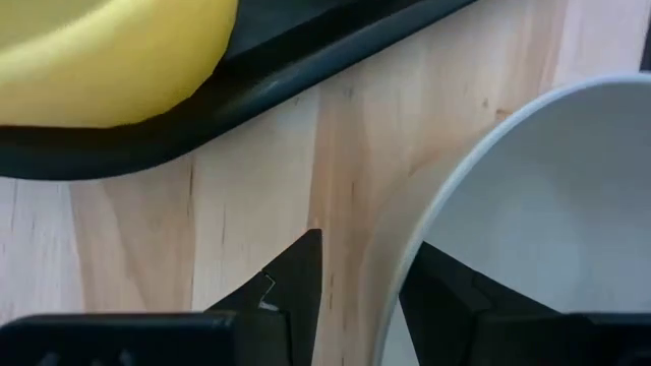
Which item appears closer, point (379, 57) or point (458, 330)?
point (458, 330)

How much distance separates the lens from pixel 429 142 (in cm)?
16.0

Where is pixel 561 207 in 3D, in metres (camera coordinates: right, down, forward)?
(0.127, 0.012, 0.178)

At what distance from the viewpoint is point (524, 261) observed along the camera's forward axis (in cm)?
18.3

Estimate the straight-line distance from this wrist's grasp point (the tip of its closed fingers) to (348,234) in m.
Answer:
0.044

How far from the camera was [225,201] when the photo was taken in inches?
5.26

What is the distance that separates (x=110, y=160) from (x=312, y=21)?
0.087m

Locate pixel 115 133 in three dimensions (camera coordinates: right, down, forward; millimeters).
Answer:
(-64, -16, 98)

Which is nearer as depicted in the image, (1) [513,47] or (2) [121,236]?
(2) [121,236]

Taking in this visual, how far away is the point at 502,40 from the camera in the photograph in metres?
0.168

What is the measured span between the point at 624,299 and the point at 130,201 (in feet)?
0.824

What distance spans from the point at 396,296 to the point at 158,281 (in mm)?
94

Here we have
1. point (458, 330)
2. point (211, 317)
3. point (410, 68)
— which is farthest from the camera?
point (410, 68)

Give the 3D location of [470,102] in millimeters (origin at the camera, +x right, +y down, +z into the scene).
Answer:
(72, -42, 165)

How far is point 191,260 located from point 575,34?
0.748 ft

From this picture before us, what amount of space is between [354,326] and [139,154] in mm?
123

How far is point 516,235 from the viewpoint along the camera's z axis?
0.178 meters

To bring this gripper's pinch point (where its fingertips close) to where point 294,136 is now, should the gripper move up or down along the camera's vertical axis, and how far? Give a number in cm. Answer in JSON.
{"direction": "up", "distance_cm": 4.0}

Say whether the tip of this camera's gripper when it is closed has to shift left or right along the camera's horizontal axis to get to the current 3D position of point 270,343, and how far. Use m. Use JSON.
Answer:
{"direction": "left", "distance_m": 0.018}

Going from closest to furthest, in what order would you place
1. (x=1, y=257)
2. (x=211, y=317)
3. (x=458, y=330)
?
(x=211, y=317) < (x=458, y=330) < (x=1, y=257)

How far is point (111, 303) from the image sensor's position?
0.124 m

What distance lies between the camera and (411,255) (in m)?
0.088

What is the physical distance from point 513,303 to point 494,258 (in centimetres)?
13.0

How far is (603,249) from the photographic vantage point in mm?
181

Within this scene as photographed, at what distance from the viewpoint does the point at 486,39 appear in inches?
6.46

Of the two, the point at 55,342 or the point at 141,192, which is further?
the point at 141,192

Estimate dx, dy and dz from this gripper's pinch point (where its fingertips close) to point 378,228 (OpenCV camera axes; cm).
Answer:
(1.3, 0.0, 4.2)
